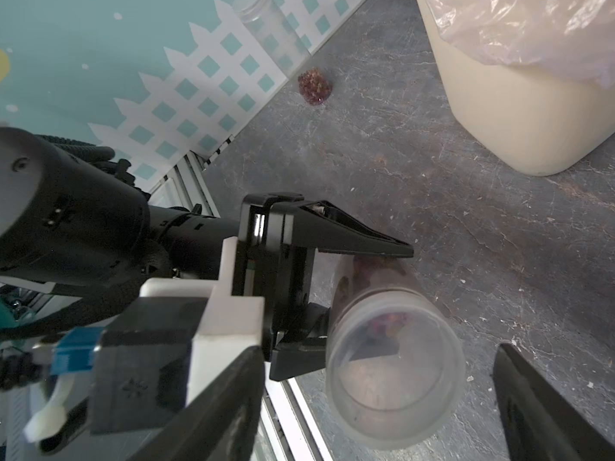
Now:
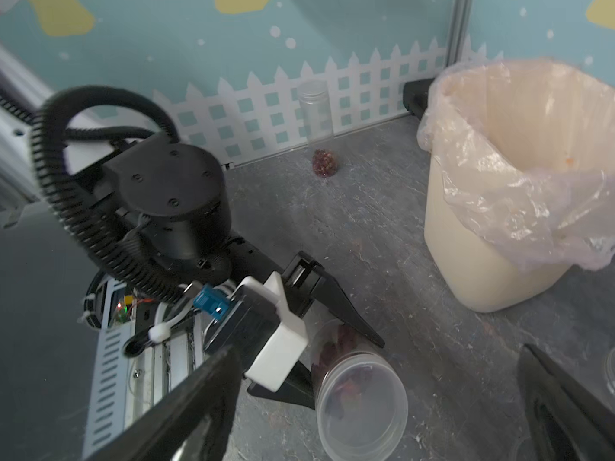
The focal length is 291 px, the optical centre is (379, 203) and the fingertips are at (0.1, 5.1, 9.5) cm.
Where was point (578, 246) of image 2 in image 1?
out of view
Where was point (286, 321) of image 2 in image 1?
[206, 326]
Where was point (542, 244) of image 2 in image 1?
out of view
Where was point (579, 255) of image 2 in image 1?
out of view
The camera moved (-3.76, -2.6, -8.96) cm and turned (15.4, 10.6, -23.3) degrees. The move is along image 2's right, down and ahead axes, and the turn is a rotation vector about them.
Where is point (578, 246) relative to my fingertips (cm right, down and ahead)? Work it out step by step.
Match in image 1: out of view, so can't triangulate
Depth by eye ≈ 25.6 cm
Right of the camera ≈ 17.5 cm
Down from the camera ≈ 3.5 cm
From the fingertips = (right, down, depth) − fingertips = (17.5, 3.5, 25.6) − (0.1, 5.1, 9.5) = (17.4, -1.6, 16.1) cm
If I closed now, would that point be between the fingertips? no
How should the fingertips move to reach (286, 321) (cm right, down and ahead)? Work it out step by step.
Match in image 1: (206, 326)
Lens distortion: small
Corrected for the turn = (206, 326) rotated by (-15.4, -10.6, 23.3) degrees = (22, 338)
Shift in x = 22 − 286 = -264 px
Pixels from centre = 22 − 379 = -357 px
Depth = (focal length × move right − pixels from centre × move ahead) / shift = (291 × (-3.76) − (-357) × (-8.96)) / (-264) = (-1094.16 − 3198.72) / (-264) = -4292.88 / (-264) = 16.3 cm
Right of the camera ≈ -5.2 cm
Down from the camera ≈ 6.1 cm
From the fingertips = (right, down, depth) − fingertips = (-5.2, 6.1, 16.3) − (0.1, 5.1, 9.5) = (-5.3, 1.0, 6.8) cm
If I closed now, would that point be between the fingertips? no
